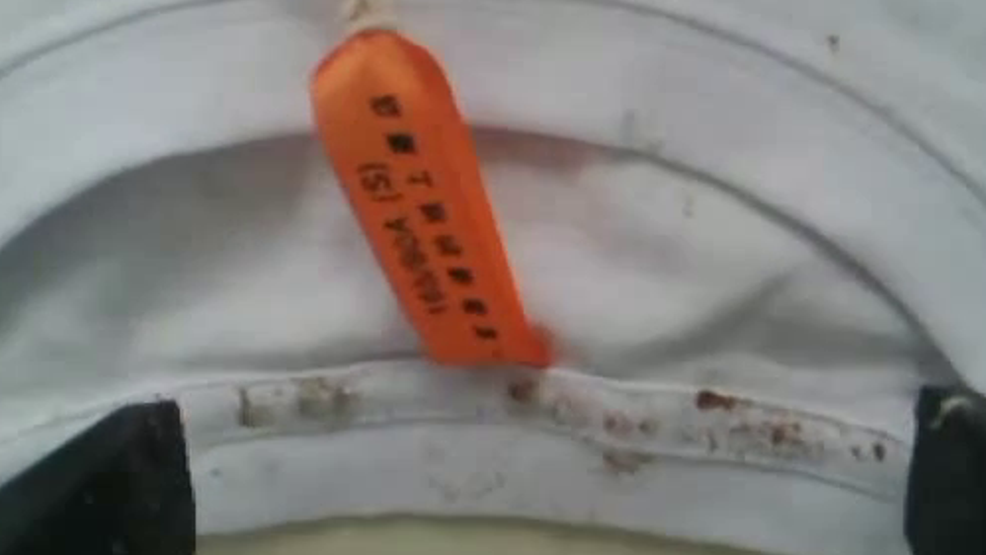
<question>If the photo were cut vertically halfway between the collar @ x=560, y=459 and the small orange neck tag @ x=411, y=200, would the collar @ x=560, y=459 be on the left or right piece?
[A] right
[B] left</question>
<answer>A</answer>
<question>Which side of the photo, top or bottom, should a crop start from so that the small orange neck tag @ x=411, y=200 disappears before the collar @ x=560, y=459?
[A] bottom
[B] top</question>
<answer>B</answer>
